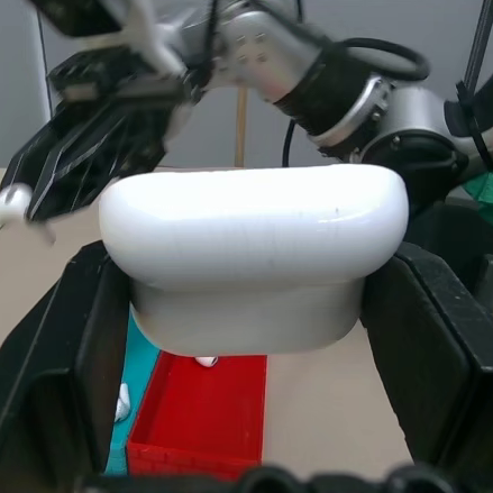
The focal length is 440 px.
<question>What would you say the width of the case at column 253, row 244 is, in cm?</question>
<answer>~4.8 centimeters</answer>
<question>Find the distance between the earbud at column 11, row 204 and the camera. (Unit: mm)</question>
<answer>~155 millimeters</answer>
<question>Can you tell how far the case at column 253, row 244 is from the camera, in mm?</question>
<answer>~73 millimeters</answer>
